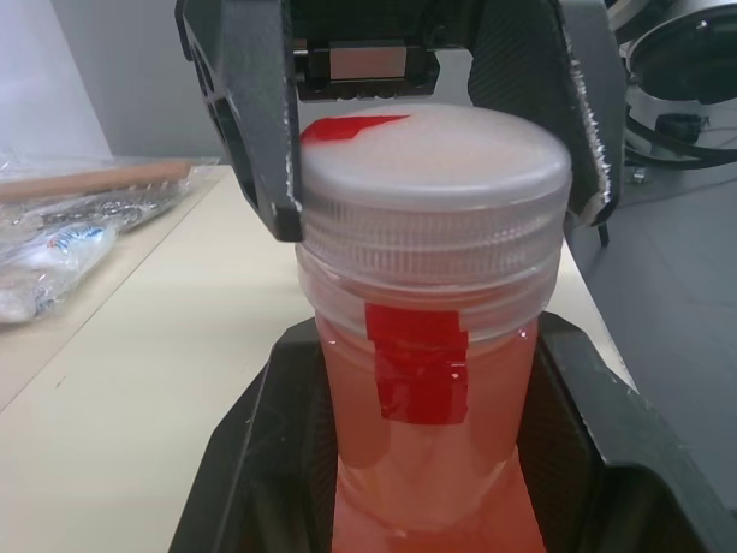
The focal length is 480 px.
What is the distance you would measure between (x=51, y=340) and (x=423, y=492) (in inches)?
14.61

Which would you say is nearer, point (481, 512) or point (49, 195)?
point (481, 512)

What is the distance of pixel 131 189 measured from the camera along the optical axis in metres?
0.524

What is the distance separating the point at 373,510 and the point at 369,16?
0.324 ft

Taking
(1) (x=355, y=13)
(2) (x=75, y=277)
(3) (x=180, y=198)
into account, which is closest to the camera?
(1) (x=355, y=13)

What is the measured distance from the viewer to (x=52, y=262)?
0.369 meters

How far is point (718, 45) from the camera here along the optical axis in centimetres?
20.0

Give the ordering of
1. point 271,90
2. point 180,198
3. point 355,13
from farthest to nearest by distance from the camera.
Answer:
point 180,198 > point 355,13 > point 271,90

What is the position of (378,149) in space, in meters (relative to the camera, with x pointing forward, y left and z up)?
(0.061, -0.001, 0.016)

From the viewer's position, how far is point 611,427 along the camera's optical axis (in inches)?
2.19

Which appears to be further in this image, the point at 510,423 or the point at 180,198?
the point at 180,198

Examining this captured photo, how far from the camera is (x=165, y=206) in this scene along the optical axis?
50.7 centimetres

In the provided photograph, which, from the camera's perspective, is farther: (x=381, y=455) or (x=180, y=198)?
(x=180, y=198)

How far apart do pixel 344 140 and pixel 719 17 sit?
22.0cm

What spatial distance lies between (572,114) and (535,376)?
37 mm

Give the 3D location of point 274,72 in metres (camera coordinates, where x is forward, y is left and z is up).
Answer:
(0.063, 0.012, 0.027)

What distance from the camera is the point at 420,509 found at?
0.245ft

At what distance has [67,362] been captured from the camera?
33.2 centimetres

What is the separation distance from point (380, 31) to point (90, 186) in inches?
20.95

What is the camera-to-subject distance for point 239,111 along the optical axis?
6.1 centimetres

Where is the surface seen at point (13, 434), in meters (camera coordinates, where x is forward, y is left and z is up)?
(0.281, 0.211, -0.094)

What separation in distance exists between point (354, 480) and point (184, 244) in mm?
427

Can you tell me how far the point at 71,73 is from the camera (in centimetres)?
79.7
